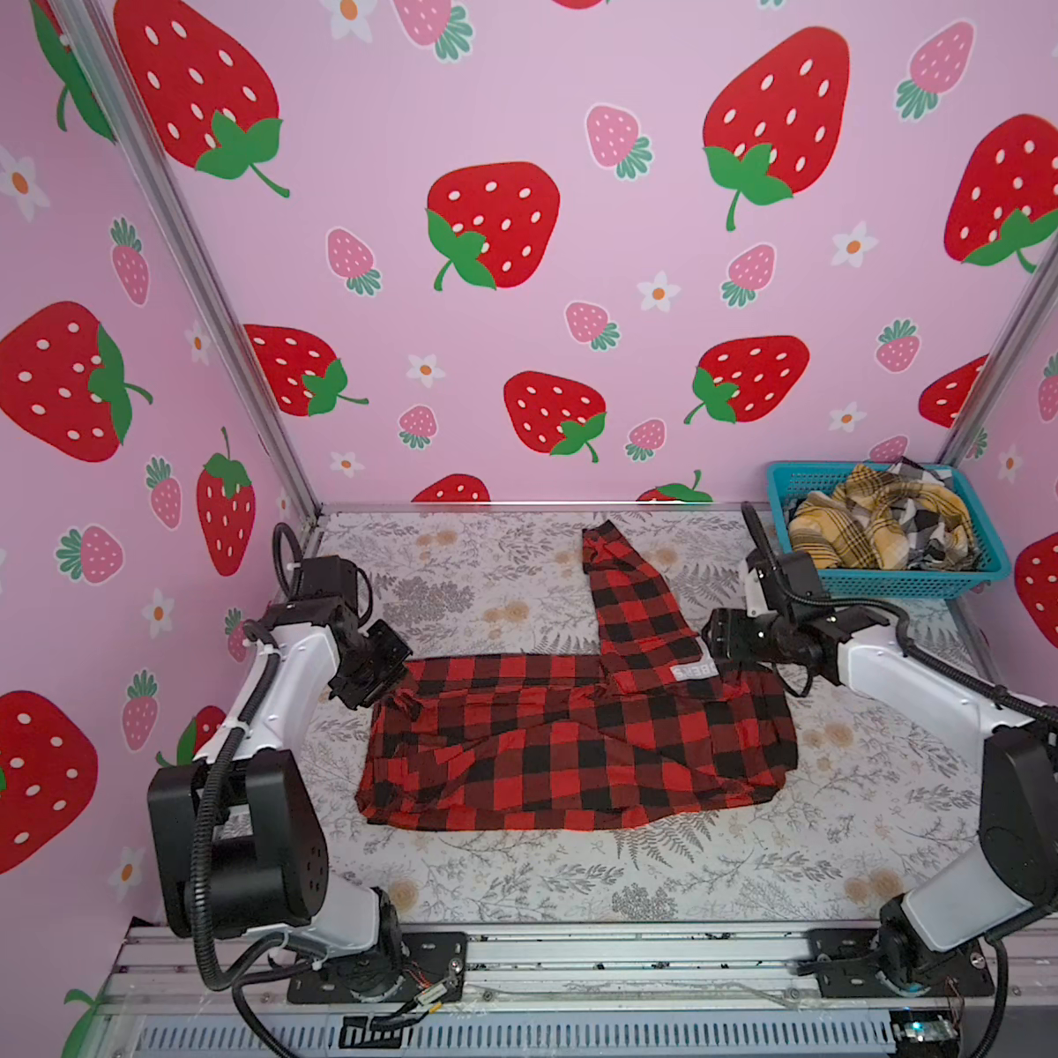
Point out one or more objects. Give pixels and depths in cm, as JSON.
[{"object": "yellow plaid shirt", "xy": [874, 521], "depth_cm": 107.7}, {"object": "teal plastic basket", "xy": [895, 529], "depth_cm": 106.9}]
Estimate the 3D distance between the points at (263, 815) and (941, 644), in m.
1.005
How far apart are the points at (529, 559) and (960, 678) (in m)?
0.748
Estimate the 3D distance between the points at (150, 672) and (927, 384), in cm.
123.7
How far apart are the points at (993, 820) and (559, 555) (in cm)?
79.4
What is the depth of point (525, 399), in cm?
109.8
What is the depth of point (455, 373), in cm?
106.1
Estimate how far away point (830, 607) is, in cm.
72.1
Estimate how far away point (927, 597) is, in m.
1.083
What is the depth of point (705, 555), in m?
1.166
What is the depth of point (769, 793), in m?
0.872
